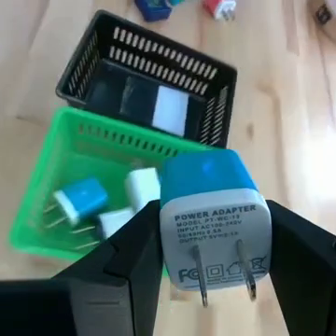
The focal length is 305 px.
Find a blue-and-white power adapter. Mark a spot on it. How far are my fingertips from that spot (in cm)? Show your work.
Where the fingertips would meet: at (220, 217), depth ≈ 10.9 cm
Blue-and-white power adapter: at (211, 202), depth ≈ 8.5 cm
Ahead = object depth - fingertip depth = 8.5 - 10.9 = -2.4 cm
Right of the fingertips ≈ -0.5 cm
Down from the fingertips ≈ -0.8 cm
Straight-line distance = √(ahead² + right² + down²) = √((-2.4)² + (-0.5)² + (-0.8)²) = 2.6 cm
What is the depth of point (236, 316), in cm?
28.0
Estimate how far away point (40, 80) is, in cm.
30.4
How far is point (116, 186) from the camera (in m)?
0.286
